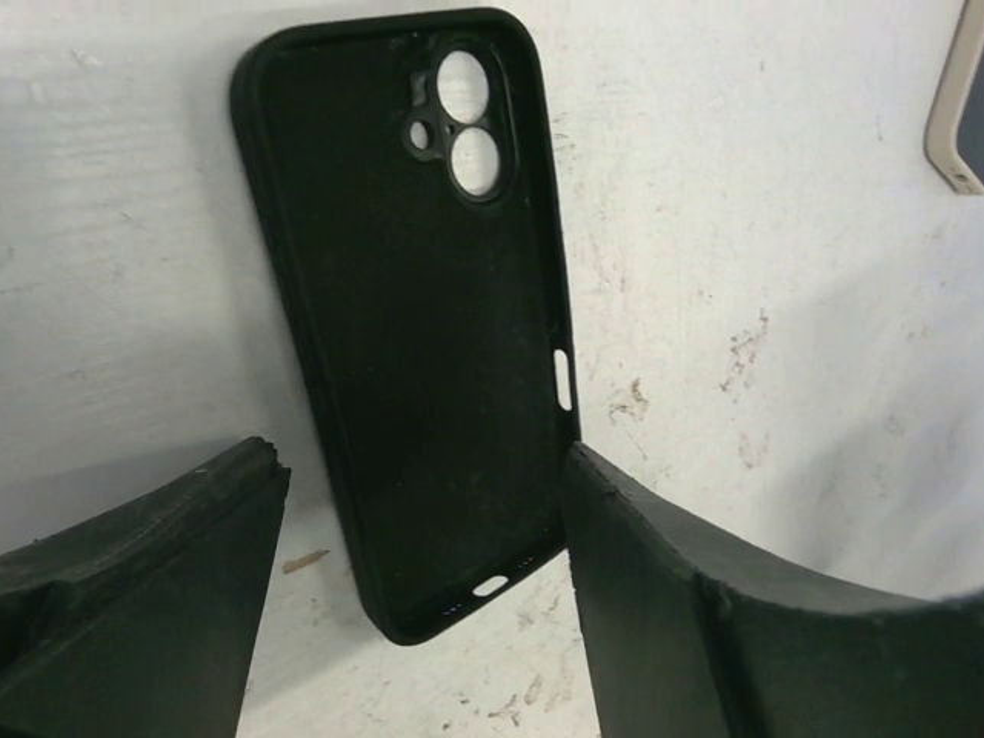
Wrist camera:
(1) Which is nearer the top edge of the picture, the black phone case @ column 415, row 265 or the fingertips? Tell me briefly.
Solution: The black phone case @ column 415, row 265 is closer to the top edge than the fingertips.
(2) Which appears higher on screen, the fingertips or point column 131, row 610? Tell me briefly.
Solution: In the frame, the fingertips appear higher than point column 131, row 610.
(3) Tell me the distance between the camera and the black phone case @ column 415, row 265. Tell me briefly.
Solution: The depth is 161 mm.
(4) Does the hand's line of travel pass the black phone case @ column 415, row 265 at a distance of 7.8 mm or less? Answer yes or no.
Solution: No
